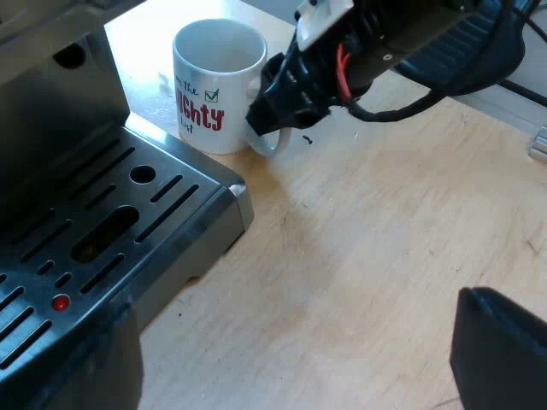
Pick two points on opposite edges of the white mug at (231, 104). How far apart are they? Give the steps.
Physical size ≈ 11.8 cm
Endpoints: (226, 19), (235, 151)
Size in the image = √((235 − 226)² + (151 − 19)²) = 132 px
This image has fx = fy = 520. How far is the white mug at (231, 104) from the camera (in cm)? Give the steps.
Distance = focal length × physical size ÷ size in the image = 520 × 11.8 ÷ 132 = 46.5 cm
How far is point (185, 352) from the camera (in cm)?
36.9
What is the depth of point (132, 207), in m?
0.372
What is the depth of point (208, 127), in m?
0.466
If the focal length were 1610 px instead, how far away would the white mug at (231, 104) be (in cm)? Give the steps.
Distance = focal length × physical size ÷ size in the image = 1610 × 11.8 ÷ 132 = 143.9 cm
